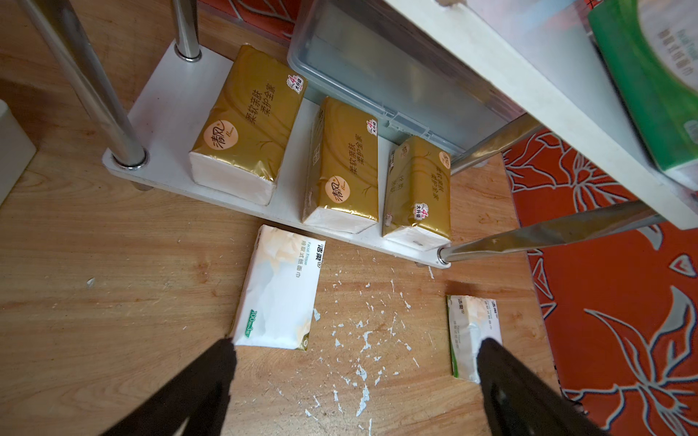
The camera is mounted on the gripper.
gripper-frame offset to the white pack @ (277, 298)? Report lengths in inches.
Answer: left: 3.6 / down: 5.3 / forward: 6.2
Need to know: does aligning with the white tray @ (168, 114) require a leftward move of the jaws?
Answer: Yes
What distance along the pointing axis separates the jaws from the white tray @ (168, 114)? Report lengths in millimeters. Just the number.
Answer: 248
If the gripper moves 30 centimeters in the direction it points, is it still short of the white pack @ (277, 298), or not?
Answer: No
